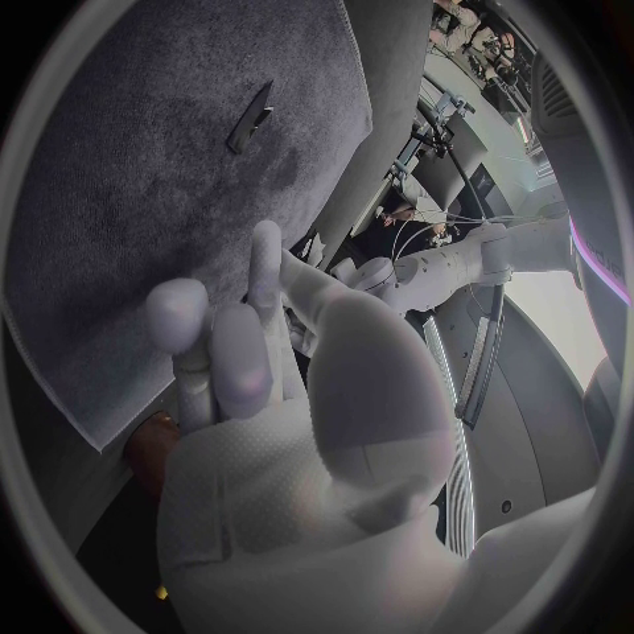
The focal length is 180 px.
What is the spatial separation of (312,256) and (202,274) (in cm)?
28.1

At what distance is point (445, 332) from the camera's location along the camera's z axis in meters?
2.246

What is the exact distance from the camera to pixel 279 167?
12.4 centimetres

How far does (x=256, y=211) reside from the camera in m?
0.141

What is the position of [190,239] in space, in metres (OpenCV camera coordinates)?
(-0.079, -0.040, 0.095)

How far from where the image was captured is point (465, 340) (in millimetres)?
1851

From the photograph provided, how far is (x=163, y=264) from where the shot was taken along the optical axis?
0.085 meters

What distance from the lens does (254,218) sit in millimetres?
143

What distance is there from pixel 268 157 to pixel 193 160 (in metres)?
0.060

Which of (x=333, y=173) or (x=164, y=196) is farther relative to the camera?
(x=333, y=173)

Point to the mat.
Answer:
(119,198)

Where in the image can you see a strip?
[250,119]

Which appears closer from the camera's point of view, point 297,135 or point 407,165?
point 297,135

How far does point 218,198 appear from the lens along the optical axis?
9.6 centimetres

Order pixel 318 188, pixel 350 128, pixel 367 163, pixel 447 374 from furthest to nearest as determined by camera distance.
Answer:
pixel 447 374 > pixel 367 163 > pixel 318 188 > pixel 350 128

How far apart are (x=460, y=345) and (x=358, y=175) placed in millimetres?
2544

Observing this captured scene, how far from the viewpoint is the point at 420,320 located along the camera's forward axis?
2.804 metres

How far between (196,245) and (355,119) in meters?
0.202

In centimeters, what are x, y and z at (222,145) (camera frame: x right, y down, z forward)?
(-4.9, -7.5, 7.3)
